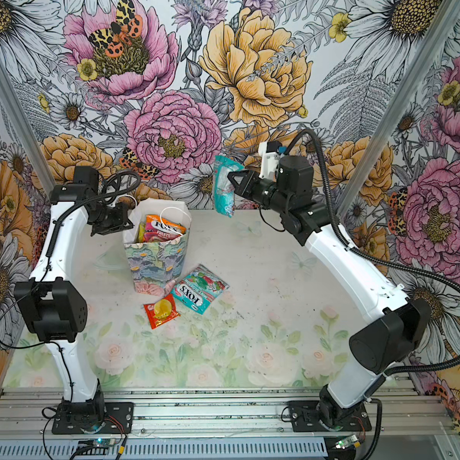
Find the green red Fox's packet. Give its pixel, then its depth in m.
(198, 290), 0.968 m
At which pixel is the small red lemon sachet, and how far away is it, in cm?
(159, 312), 93.9 cm
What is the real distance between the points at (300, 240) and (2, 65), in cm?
93.6
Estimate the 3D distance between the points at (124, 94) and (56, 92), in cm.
20.5
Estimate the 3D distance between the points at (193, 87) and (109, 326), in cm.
78.8
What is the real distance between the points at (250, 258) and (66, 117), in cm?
80.1
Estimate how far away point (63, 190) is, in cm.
61.6
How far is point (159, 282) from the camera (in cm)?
94.3
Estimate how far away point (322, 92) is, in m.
0.902
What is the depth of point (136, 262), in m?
0.866
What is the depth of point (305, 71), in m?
0.860
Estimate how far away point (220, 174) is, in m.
0.787
